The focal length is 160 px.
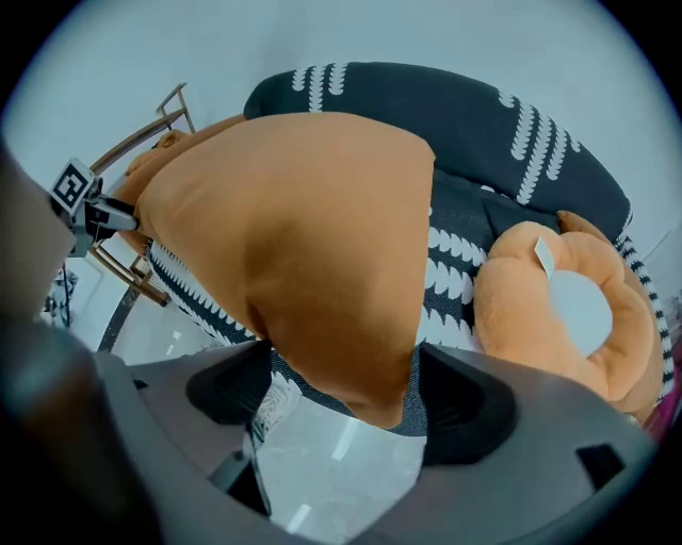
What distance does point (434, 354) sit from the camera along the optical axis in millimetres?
66

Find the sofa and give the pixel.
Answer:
(512, 201)

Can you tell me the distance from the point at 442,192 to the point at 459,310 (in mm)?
277

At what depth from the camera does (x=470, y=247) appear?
0.668ft

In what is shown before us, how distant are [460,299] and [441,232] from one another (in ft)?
0.356

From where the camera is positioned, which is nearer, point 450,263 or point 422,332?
point 422,332

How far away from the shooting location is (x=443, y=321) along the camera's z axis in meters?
0.151

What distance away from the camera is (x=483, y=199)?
0.306 metres

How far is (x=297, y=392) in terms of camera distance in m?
0.148

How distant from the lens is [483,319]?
0.412 ft

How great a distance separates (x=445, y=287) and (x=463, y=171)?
0.394 meters

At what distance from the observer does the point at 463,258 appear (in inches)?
7.57

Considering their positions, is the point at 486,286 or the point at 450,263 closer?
the point at 486,286

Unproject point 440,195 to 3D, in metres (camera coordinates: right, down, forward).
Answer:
(0.210, -0.157, 0.290)

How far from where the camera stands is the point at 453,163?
0.335m

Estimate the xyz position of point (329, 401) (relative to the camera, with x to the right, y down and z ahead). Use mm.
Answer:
(-12, 138, 141)

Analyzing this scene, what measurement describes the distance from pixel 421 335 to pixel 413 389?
0.054 metres
